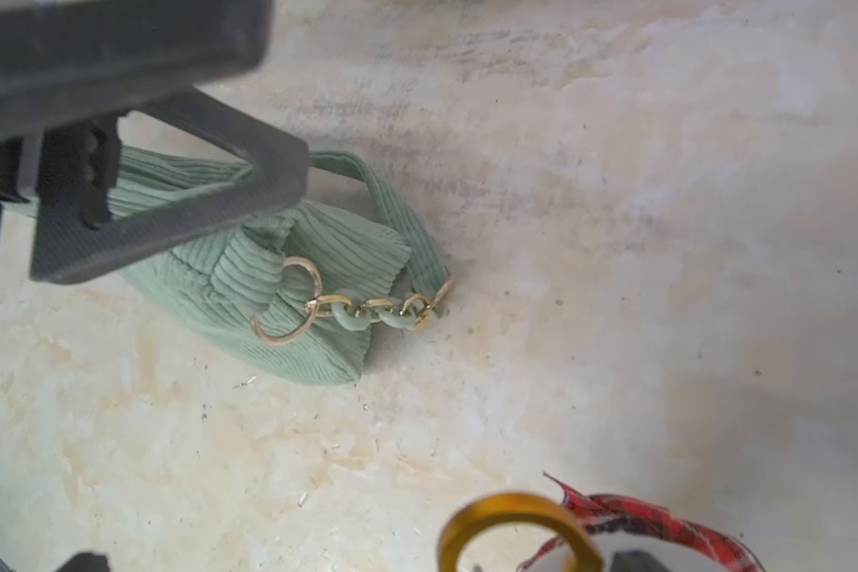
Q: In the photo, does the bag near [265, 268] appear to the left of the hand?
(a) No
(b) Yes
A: b
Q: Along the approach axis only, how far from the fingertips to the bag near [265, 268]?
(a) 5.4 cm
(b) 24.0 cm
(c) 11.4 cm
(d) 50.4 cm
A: c
